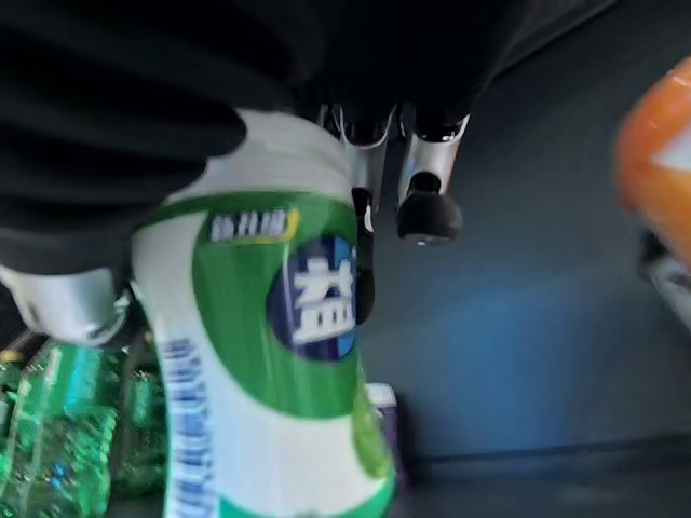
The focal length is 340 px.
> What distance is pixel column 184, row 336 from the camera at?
About 7.4 centimeters
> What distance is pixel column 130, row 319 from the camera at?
About 8.8 centimeters
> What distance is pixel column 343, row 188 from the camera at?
About 8.3 centimeters
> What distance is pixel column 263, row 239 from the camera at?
About 7.1 centimeters
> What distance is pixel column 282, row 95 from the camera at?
About 6.3 centimeters
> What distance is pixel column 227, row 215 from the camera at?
About 7.1 centimeters
